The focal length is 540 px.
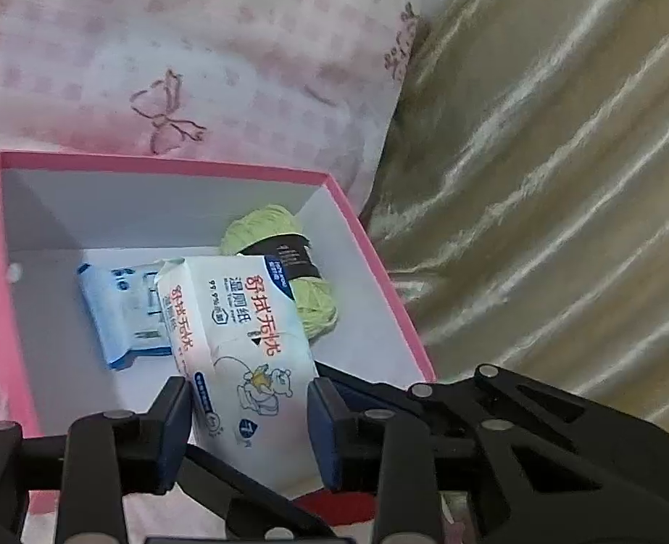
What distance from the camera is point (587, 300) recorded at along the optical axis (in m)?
0.64

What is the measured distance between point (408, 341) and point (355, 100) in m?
0.25

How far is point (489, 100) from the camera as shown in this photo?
76.5cm

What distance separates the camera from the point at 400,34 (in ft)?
1.63

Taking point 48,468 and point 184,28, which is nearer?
point 48,468

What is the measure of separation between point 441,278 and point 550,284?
218mm

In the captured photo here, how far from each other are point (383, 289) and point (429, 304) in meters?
0.42

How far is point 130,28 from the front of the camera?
384mm

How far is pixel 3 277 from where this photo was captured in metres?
0.24

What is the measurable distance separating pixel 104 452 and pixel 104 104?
0.39m

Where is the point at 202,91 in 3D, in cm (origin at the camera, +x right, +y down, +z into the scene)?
(-10.8, -15.3, 43.2)

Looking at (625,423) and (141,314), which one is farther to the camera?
(141,314)

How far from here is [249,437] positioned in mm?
146

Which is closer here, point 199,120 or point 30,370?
point 30,370

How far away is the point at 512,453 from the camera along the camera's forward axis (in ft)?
0.29

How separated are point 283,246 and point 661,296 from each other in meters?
0.47

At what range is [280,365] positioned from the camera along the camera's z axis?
0.16 metres

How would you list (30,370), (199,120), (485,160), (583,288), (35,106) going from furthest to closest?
(485,160), (583,288), (199,120), (35,106), (30,370)

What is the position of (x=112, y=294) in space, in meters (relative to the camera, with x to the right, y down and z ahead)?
(-0.159, 0.016, 0.367)

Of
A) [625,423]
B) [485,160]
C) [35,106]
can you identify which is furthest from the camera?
[485,160]

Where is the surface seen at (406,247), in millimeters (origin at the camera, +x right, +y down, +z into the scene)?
(121, -41, 910)

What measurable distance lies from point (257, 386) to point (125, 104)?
1.107 ft

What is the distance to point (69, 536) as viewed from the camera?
5.8cm
